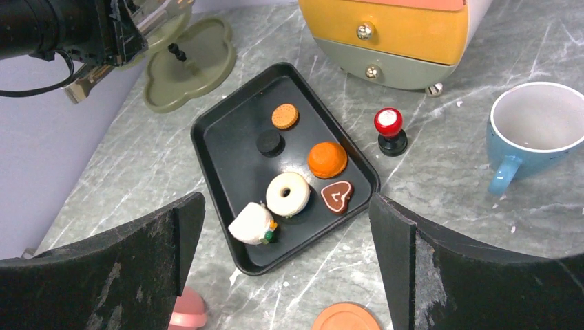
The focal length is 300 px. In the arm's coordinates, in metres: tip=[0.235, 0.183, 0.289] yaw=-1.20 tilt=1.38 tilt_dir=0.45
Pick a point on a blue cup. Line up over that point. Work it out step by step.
Blue cup: pixel (544, 161)
Going straight down, the gripper lands at: (372, 275)
Error right in the picture ~ 0.190 m
Error up in the picture ~ 0.087 m
Picture right, in the arm's axes = (cos(yaw), sin(yaw)) = (cos(-1.20), sin(-1.20)) = (0.362, -0.932)
Picture up, in the arm's axes = (-sin(yaw), cos(yaw)) = (0.932, 0.362)
Move = error right * picture right + error up * picture up = 0.190 * (0.362, -0.932) + 0.087 * (0.932, 0.362) = (0.150, -0.146) m
New position = tip + move = (0.235, 0.183) + (0.150, -0.146) = (0.385, 0.037) m
Distance to move = sqrt(0.150**2 + (-0.146)**2) = 0.209 m
Lined up before the move (within 0.02 m)? 0.209 >= 0.02, so no
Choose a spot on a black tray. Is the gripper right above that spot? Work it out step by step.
Black tray: pixel (227, 151)
Going straight down, the gripper lands at: (372, 275)
Error right in the picture ~ -0.242 m
Error up in the picture ~ 0.230 m
Picture right, in the arm's axes = (cos(yaw), sin(yaw)) = (cos(-1.20), sin(-1.20)) = (0.362, -0.932)
Picture up, in the arm's axes = (-sin(yaw), cos(yaw)) = (0.932, 0.362)
Move = error right * picture right + error up * picture up = -0.242 * (0.362, -0.932) + 0.230 * (0.932, 0.362) = (0.127, 0.309) m
New position = tip + move = (0.235, 0.183) + (0.127, 0.309) = (0.362, 0.492) m
Distance to move = sqrt(0.127**2 + 0.309**2) = 0.334 m
Lined up (within 0.02 m)? 0.334 >= 0.02, so no
